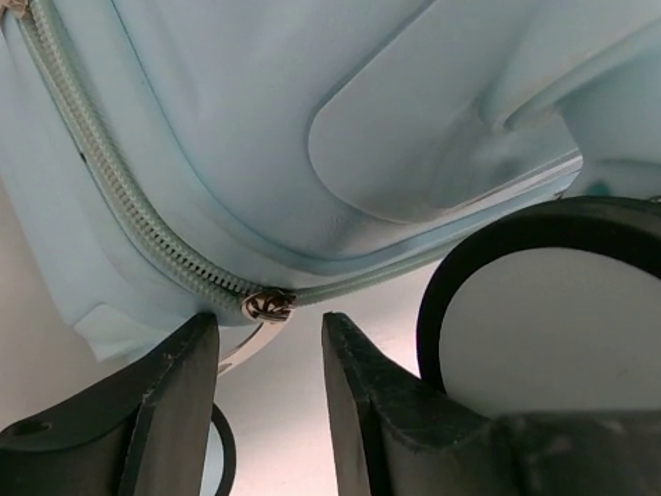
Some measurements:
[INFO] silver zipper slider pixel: column 267, row 306
